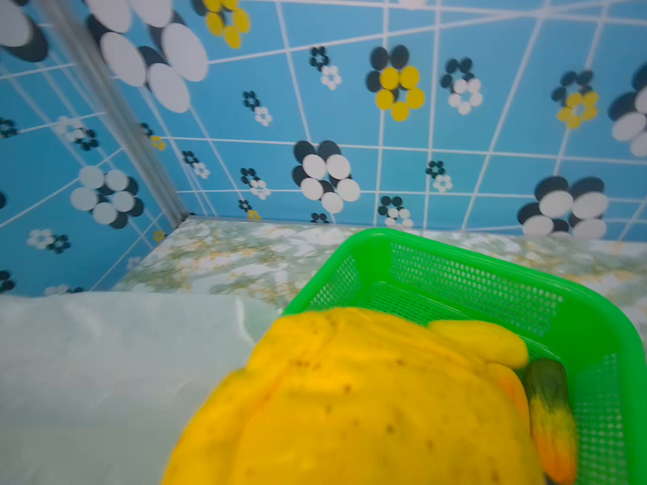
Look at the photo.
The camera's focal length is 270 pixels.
Q: Checking: how far is the point at column 563, row 301 from my camera right now, in centimeters?
A: 30.9 cm
Q: Is the point at column 629, row 355 further away from the camera than the point at column 557, row 333?
A: no
Q: Now find how far the point at column 557, row 333 is from the point at column 364, row 267. (Unit: centimeters)
A: 28.6 cm
Q: How far from the camera would you say the point at column 56, row 166 is, in centimeters?
A: 60.3 cm
Q: Which one's further back, the point at column 365, row 204 or the point at column 364, row 267?
A: the point at column 365, row 204
Q: dist the point at column 43, row 98 to the point at column 629, row 355, in centimeters?
A: 96.5 cm
